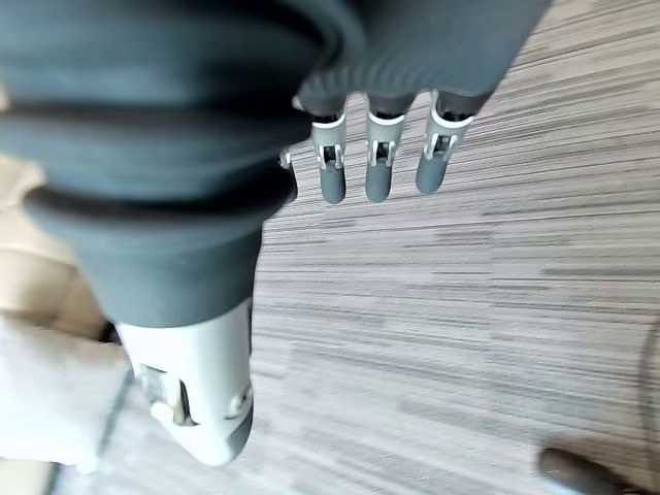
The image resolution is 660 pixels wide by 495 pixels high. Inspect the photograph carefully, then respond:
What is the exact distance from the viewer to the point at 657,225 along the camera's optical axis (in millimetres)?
543

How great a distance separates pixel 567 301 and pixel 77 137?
70.9 cm

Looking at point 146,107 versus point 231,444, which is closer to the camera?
point 146,107

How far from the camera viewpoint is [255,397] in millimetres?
802

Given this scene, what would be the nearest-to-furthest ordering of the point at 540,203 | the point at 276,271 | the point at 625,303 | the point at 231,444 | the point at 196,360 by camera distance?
the point at 196,360
the point at 231,444
the point at 625,303
the point at 540,203
the point at 276,271

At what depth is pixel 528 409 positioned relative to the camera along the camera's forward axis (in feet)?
1.77

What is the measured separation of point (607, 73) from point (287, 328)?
90.2cm

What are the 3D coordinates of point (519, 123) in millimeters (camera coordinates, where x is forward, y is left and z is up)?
(727, -456, 316)

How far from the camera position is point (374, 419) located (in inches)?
25.65

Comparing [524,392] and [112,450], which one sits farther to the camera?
[112,450]

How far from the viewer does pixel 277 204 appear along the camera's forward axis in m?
0.07

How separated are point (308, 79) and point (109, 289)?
0.188 feet

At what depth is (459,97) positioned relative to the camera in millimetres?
95

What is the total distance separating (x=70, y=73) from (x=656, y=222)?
2.604ft

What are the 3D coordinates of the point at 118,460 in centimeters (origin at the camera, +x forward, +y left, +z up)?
(93.1, 56.4, -56.2)

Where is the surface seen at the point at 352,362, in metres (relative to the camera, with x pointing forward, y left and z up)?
(0.718, -0.082, -0.217)

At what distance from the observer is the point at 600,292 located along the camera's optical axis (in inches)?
21.70

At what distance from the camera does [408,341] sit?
674 millimetres

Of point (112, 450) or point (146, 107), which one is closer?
point (146, 107)

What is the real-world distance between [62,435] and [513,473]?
45.78 inches

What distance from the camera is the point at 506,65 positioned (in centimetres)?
7.3

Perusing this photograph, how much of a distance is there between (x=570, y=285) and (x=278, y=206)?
680 millimetres

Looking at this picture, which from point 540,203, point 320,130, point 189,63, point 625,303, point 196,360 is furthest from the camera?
point 540,203
